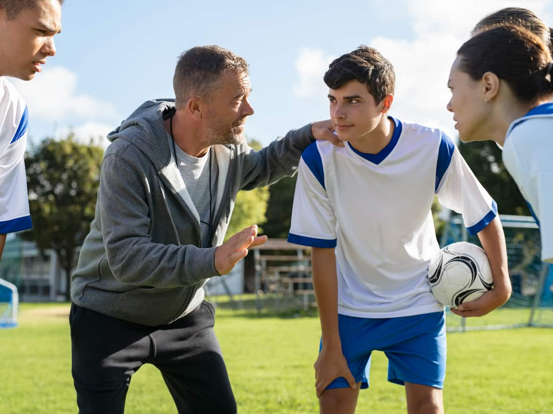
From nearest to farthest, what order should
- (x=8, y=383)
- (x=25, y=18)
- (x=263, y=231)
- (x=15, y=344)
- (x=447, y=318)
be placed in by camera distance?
(x=25, y=18)
(x=8, y=383)
(x=15, y=344)
(x=447, y=318)
(x=263, y=231)

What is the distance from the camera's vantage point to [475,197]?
3.56 metres

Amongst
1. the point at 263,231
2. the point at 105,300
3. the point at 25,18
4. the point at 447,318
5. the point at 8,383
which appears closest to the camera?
the point at 25,18

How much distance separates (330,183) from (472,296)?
102 centimetres

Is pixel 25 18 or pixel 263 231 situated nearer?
pixel 25 18

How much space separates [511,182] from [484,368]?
2675 centimetres

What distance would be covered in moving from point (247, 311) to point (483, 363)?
52.0 ft

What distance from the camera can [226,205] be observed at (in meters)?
3.74

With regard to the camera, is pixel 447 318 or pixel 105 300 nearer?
pixel 105 300

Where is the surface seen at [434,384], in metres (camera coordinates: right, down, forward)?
(0.85, 0.96, 3.42)

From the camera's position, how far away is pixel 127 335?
3.44m

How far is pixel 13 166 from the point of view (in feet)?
10.5

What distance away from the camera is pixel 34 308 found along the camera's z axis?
26556 millimetres

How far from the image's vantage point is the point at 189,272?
118 inches

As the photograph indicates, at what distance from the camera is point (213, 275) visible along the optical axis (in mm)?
2945

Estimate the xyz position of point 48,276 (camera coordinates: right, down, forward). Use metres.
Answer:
(-16.73, 5.12, 46.07)

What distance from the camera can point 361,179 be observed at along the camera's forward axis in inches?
140

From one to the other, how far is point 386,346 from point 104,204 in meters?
1.73

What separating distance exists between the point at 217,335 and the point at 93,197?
22714 mm

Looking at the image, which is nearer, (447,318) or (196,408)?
(196,408)

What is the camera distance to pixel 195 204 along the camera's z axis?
11.9 feet

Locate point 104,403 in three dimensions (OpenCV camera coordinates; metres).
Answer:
(-0.90, 1.03, 3.29)

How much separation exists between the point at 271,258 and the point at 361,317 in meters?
21.8
